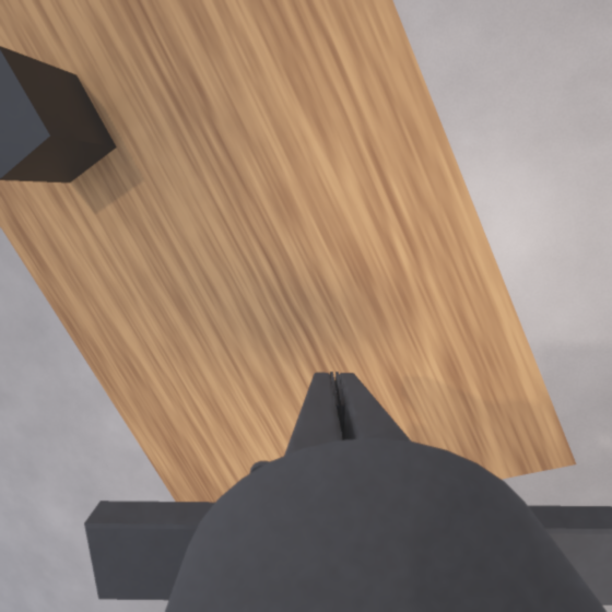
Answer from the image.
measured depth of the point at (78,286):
23.8 cm
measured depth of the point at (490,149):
16.0 cm
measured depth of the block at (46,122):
16.4 cm
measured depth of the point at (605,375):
17.6 cm
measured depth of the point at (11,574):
37.1 cm
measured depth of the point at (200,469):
26.0 cm
